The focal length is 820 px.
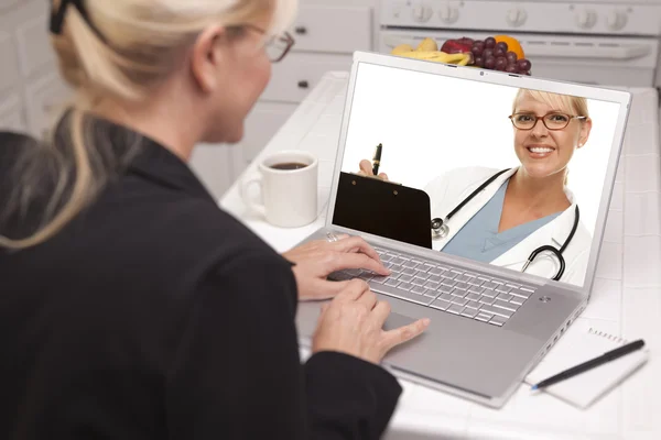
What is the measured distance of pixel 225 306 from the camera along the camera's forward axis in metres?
0.67

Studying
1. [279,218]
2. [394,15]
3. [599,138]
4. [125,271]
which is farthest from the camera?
[394,15]

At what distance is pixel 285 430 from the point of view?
736mm

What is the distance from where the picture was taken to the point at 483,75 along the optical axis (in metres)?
1.25

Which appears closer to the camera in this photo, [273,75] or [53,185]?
[53,185]

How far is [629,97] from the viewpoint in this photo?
115 centimetres

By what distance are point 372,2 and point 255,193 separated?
4.54ft

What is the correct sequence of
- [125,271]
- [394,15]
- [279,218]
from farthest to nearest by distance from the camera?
[394,15] → [279,218] → [125,271]

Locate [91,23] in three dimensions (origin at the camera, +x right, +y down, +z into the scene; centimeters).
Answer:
(-21, -17, 71)

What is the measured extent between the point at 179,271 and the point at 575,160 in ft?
2.35

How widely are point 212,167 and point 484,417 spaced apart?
2.28 meters

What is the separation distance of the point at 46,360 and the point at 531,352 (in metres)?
0.60

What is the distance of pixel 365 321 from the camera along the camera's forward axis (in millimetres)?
1035

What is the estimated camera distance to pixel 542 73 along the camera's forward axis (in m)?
2.63

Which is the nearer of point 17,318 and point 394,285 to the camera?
point 17,318

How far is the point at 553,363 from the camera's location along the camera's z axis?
1025 millimetres

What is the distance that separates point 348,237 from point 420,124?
0.22 m

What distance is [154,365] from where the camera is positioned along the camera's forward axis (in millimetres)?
668

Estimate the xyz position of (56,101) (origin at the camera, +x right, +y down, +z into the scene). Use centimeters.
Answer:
(-26, -11, 77)

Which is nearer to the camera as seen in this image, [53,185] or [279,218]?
[53,185]

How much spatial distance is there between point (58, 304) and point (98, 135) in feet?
0.49

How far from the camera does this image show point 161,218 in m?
0.68

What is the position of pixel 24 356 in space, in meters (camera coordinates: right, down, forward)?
(-0.26, 0.12, 0.69)
